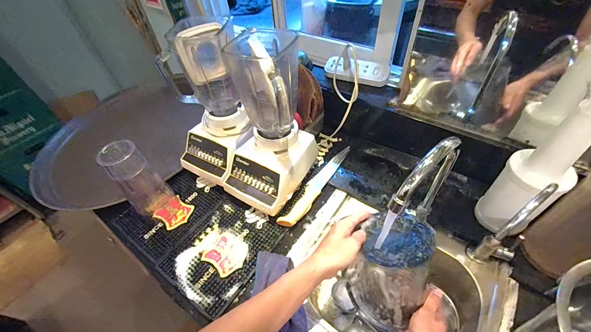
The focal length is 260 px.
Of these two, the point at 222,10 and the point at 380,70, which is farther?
the point at 222,10

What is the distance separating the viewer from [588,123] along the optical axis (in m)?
0.368

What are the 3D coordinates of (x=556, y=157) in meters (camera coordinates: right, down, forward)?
(0.420, -0.014, 0.419)

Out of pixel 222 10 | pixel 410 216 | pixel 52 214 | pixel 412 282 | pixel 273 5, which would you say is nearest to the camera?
pixel 412 282

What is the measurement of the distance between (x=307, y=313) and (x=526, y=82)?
3.092 feet

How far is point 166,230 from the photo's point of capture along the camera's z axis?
0.633m

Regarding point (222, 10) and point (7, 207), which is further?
point (7, 207)

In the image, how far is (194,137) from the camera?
2.253ft

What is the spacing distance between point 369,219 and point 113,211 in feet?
2.137

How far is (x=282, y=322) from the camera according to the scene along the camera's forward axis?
372mm

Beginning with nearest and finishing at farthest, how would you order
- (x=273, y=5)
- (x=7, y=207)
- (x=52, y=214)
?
(x=273, y=5), (x=7, y=207), (x=52, y=214)

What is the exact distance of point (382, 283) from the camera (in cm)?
42.4

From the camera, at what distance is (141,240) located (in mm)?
623

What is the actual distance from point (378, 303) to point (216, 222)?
1.290ft

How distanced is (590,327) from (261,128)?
59.2cm

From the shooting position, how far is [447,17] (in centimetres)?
168.2

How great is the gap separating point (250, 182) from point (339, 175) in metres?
0.240

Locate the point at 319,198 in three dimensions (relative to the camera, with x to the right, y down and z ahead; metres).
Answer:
(0.061, 0.083, 0.663)

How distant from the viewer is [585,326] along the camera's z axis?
13.66 inches

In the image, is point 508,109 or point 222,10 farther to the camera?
point 222,10

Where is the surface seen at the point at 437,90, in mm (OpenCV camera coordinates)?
(509, -271, 935)

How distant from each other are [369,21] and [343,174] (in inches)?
19.21

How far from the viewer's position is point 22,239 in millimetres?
1953
